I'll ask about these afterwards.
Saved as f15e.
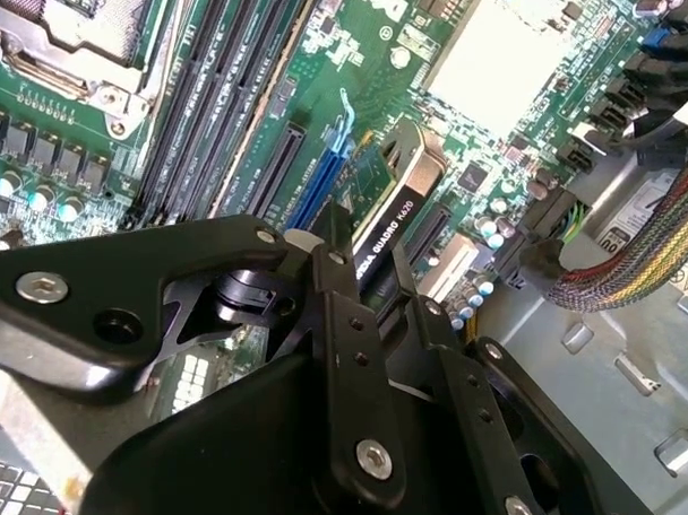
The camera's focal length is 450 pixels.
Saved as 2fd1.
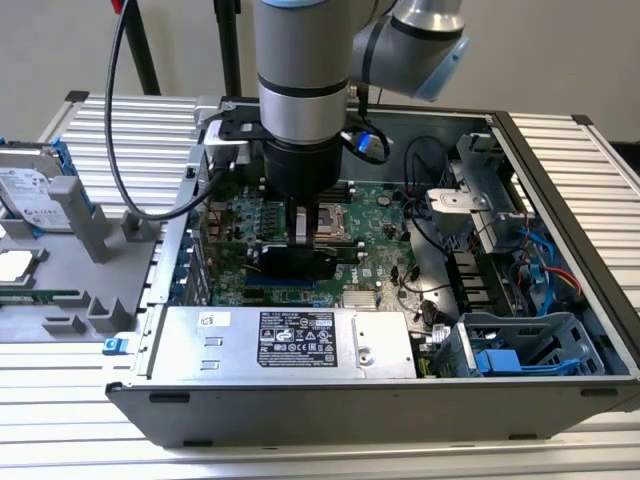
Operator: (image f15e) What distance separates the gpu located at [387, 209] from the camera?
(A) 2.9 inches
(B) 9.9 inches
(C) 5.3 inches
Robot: (C) 5.3 inches
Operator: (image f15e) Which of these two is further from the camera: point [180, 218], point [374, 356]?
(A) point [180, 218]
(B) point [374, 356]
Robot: (A) point [180, 218]
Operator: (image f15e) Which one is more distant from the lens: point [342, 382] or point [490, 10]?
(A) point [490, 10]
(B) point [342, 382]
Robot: (A) point [490, 10]
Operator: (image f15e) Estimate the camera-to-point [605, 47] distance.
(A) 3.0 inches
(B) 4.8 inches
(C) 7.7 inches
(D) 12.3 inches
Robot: (C) 7.7 inches
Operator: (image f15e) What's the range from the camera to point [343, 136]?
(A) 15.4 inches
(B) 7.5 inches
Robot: (B) 7.5 inches
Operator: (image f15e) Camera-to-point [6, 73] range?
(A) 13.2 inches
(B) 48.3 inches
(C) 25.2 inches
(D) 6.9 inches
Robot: (D) 6.9 inches
